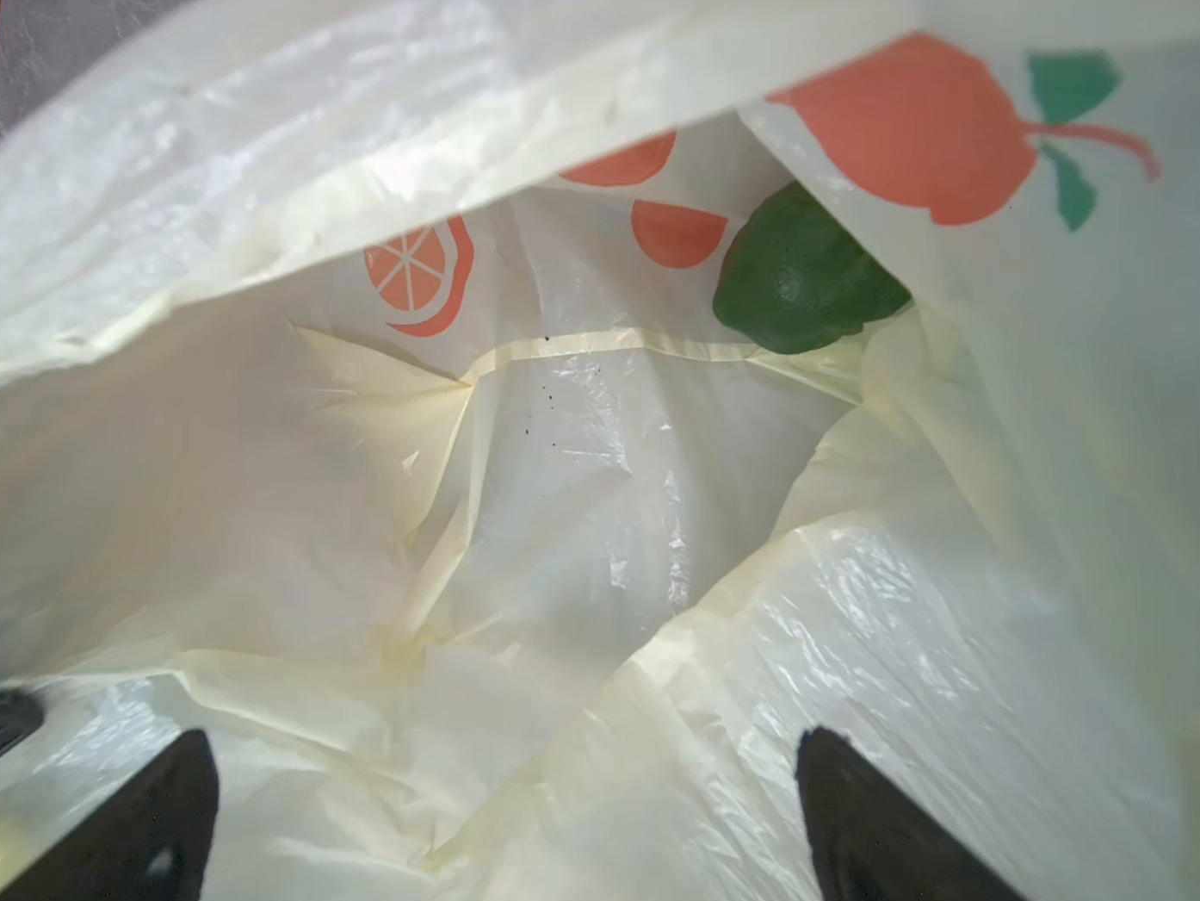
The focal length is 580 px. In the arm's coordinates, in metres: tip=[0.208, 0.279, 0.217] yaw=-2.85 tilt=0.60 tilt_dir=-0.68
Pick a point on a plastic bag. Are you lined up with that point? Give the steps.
Plastic bag: pixel (482, 421)
Going straight down, the gripper lands at: (658, 546)
Error right in the picture ≈ -0.092 m
Error up in the picture ≈ 0.058 m
Picture right, in the arm's axes = (cos(yaw), sin(yaw)) = (cos(-2.85), sin(-2.85)) = (-0.958, -0.287)
Picture up, in the arm's axes = (-sin(yaw), cos(yaw)) = (0.287, -0.958)
Move = error right × picture right + error up × picture up = -0.092 × (-0.958, -0.287) + 0.058 × (0.287, -0.958) = (0.105, -0.029) m
Target = tip + move = (0.208, 0.279) + (0.105, -0.029) = (0.313, 0.250) m
Distance to move = √(0.105² + (-0.029)²) = 0.109 m
Lined up (within 0.02 m)? 0.109 ≥ 0.02, so no
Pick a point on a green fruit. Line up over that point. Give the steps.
Green fruit: pixel (803, 288)
Going straight down, the gripper lands at: (658, 546)
Error right in the picture ≈ 0.061 m
Error up in the picture ≈ 0.104 m
Picture right, in the arm's axes = (cos(yaw), sin(yaw)) = (cos(-2.85), sin(-2.85)) = (-0.958, -0.287)
Picture up, in the arm's axes = (-sin(yaw), cos(yaw)) = (0.287, -0.958)
Move = error right × picture right + error up × picture up = 0.061 × (-0.958, -0.287) + 0.104 × (0.287, -0.958) = (-0.029, -0.117) m
Target = tip + move = (0.208, 0.279) + (-0.029, -0.117) = (0.179, 0.162) m
Distance to move = √((-0.029)² + (-0.117)²) = 0.121 m
Already lined up (within 0.02 m)? 0.121 ≥ 0.02, so no
